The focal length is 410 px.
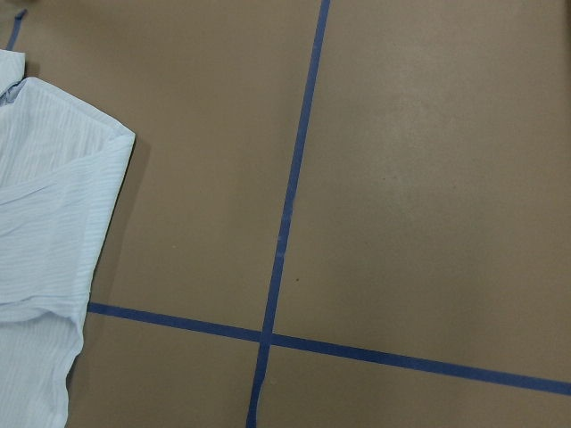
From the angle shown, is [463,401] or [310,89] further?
[310,89]

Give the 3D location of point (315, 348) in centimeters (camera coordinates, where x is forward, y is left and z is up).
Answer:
(37.1, -2.6, -12.2)

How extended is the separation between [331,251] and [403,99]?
0.176 meters

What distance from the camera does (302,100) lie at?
446 millimetres

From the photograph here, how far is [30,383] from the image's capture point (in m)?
0.396

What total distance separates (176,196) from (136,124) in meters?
0.106

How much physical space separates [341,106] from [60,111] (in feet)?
1.089

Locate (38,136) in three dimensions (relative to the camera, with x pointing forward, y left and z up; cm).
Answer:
(48.5, 29.2, 8.9)

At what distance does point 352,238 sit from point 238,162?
0.473 feet

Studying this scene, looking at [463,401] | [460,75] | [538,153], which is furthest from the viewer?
[460,75]

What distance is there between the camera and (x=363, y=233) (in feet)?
1.296

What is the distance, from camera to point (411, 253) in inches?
15.07

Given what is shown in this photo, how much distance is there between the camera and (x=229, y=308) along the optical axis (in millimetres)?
393

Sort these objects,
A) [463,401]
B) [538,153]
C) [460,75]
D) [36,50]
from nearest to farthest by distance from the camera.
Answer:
[463,401], [538,153], [460,75], [36,50]

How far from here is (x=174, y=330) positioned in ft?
1.297

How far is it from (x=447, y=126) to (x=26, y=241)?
0.458 meters

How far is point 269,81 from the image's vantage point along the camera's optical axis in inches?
18.07

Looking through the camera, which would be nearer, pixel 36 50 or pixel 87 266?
pixel 87 266

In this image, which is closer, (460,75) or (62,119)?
(460,75)

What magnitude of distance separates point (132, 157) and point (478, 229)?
36.5cm

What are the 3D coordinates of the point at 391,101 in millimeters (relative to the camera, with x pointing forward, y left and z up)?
(430, -109, 116)

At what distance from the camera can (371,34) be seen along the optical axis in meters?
0.456

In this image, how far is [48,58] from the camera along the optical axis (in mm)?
517
